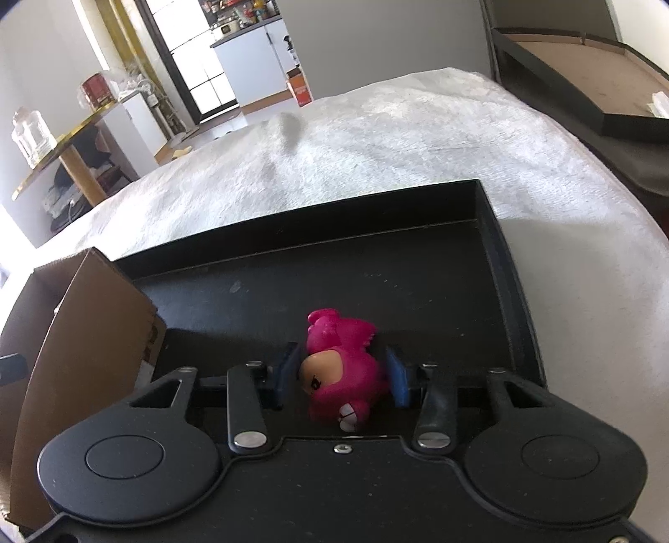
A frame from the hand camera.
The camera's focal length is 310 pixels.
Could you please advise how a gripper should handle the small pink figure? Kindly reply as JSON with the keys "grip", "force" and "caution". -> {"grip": "close both fingers evenly around the body", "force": "gentle", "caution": "check that it is not slipping before lifting"}
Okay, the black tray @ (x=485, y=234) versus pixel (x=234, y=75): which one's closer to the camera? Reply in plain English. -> Of the black tray @ (x=485, y=234) and pixel (x=234, y=75), nearest the camera position is the black tray @ (x=485, y=234).
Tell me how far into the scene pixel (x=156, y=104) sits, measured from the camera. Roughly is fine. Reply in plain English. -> The z-distance from the camera to pixel (x=156, y=104) is 237 centimetres.
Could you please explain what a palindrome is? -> A palindrome is a word or phrase that reads the same forwards and backwards, such as "level".
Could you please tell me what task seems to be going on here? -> Picking up a small toy
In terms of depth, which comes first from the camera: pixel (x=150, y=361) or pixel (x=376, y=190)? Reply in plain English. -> In the comparison between pixel (x=150, y=361) and pixel (x=376, y=190), the closer to the camera is pixel (x=150, y=361).
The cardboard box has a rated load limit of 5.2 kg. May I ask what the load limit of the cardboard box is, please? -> 5.2 kg
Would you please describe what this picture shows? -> A black two-fingered gripper is positioned around a small pink toy figure in a black tray, with an open cardboard box to the left and a bright room behind.
